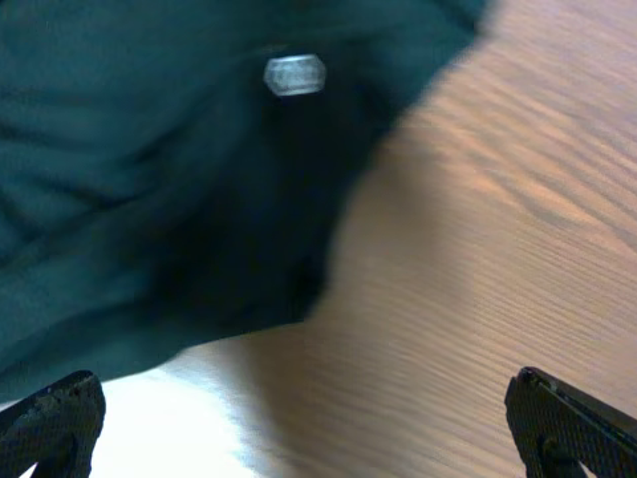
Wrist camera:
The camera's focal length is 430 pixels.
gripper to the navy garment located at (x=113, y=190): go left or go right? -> left
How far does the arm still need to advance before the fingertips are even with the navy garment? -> 12.4 centimetres
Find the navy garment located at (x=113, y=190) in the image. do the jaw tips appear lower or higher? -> lower
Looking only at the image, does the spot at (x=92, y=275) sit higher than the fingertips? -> yes
